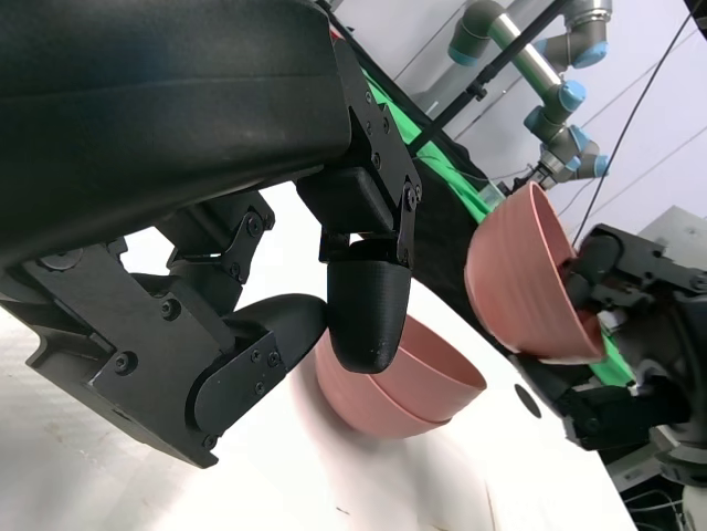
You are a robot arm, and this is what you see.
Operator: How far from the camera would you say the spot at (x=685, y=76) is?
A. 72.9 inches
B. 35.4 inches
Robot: A
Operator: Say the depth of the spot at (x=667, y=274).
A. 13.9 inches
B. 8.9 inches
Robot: B
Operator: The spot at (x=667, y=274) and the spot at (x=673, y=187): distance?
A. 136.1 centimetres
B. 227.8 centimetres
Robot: B
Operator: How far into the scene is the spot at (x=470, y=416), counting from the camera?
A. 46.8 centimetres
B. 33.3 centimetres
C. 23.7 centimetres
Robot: A
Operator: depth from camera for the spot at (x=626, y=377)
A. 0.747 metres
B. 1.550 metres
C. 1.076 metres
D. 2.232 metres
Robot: C
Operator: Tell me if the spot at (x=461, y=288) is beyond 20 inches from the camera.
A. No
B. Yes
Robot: B
